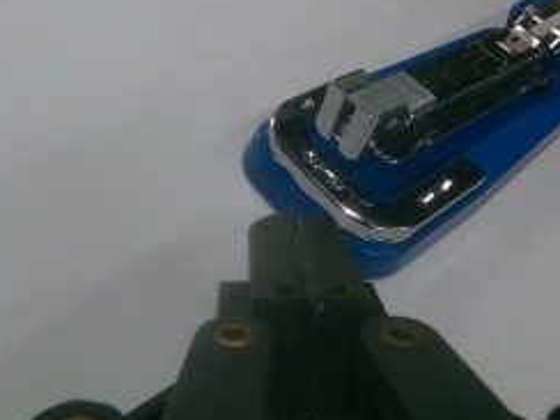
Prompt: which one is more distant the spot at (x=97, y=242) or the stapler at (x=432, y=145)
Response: stapler at (x=432, y=145)

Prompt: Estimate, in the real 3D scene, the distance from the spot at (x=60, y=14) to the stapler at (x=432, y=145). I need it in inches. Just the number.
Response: 5.3

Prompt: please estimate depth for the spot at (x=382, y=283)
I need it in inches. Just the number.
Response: 5.4

